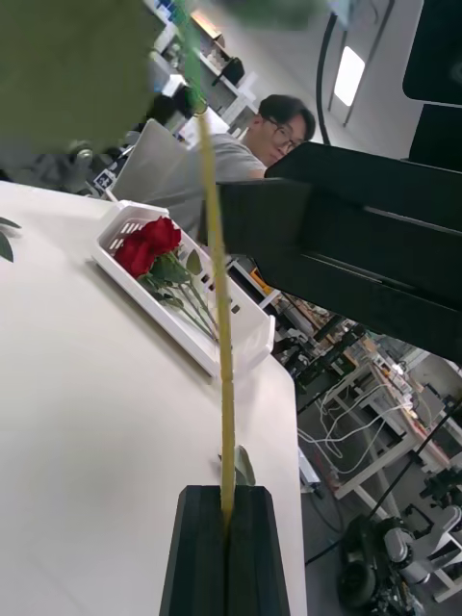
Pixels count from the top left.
- distance from pixel [252, 461] to pixel [156, 143] (inches): 46.2
- lens-to-pixel [196, 474] distance (inches): 17.8
- estimated depth of pixel [30, 495] (inches): 11.2
- pixel [340, 195] depth estimate (inches): 6.1
